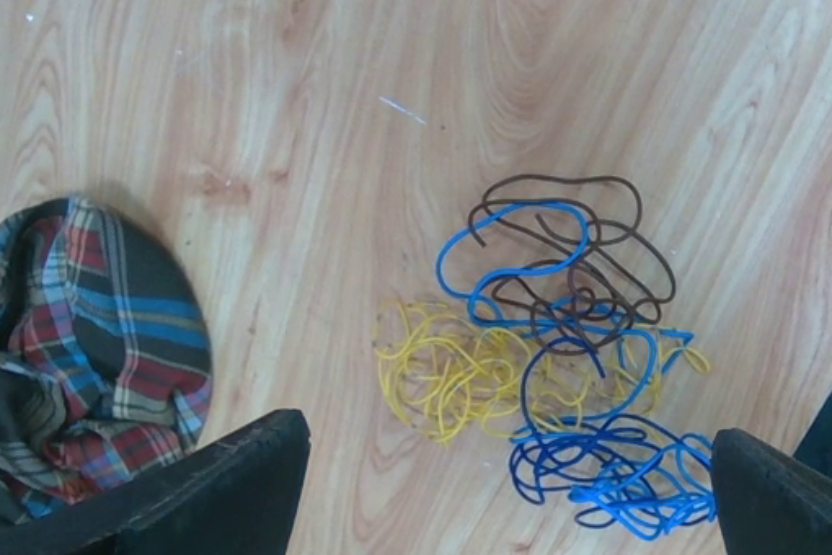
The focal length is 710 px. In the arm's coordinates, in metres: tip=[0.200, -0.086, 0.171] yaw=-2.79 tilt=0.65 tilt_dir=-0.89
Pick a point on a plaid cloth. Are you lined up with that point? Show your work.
Plaid cloth: at (10, 369)
Going straight down, the gripper lands at: (601, 293)
Error right in the image ≈ -0.265 m
Error up in the image ≈ -0.043 m
Image right, in the arm's axes = (cos(yaw), sin(yaw)) = (cos(-2.79), sin(-2.79)) = (-0.939, -0.344)
Image up, in the arm's axes = (-sin(yaw), cos(yaw)) = (0.344, -0.939)
Move = error right × image right + error up × image up = -0.265 × (-0.939, -0.344) + (-0.043) × (0.344, -0.939) = (0.234, 0.132) m
Target = tip + move = (0.200, -0.086) + (0.234, 0.132) = (0.434, 0.046) m
Distance to move = √(0.234² + 0.132²) = 0.269 m
Lined up (within 0.02 m)? 0.269 ≥ 0.02, so no
